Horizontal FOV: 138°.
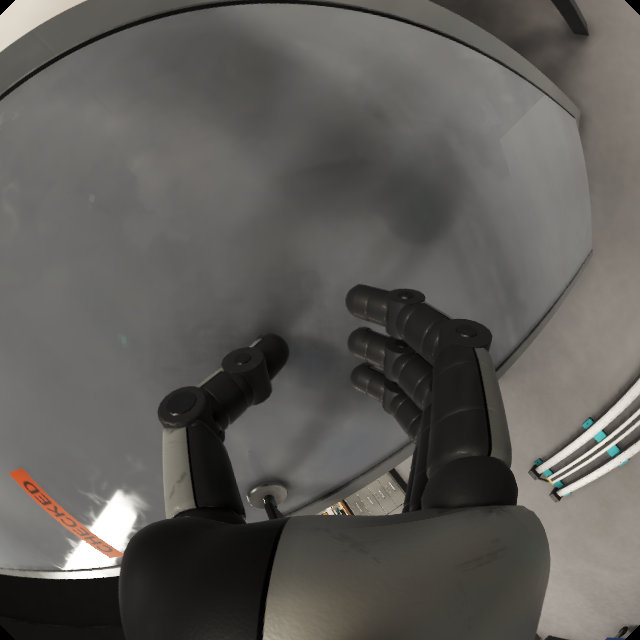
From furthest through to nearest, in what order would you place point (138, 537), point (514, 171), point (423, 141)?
point (514, 171)
point (423, 141)
point (138, 537)

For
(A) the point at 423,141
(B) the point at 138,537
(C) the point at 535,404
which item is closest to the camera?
(B) the point at 138,537

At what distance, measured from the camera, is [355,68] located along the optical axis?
0.12m

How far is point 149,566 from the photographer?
0.02 m

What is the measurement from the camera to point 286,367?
152 millimetres

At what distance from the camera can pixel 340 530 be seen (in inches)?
1.14

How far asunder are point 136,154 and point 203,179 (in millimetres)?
39

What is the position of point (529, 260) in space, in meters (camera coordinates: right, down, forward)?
(0.258, -0.073, 0.251)

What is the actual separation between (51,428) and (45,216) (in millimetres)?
125

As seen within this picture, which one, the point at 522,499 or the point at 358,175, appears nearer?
the point at 358,175

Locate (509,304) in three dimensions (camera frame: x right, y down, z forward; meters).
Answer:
(0.213, -0.017, 0.246)

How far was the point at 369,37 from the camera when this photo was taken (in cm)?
11.1

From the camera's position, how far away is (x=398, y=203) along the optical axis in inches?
6.09

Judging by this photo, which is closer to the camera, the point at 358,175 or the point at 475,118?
the point at 358,175

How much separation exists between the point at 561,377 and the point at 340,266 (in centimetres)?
115.1

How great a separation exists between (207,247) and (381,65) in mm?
173

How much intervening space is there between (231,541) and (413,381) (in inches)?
3.33

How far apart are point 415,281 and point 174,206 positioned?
155 millimetres

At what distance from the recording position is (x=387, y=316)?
0.346 ft

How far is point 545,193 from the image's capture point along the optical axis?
249mm

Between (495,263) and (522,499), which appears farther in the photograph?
(522,499)

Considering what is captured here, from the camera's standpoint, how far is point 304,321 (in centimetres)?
14.9

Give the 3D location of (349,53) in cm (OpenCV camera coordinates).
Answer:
(1.9, -17.5, 11.1)
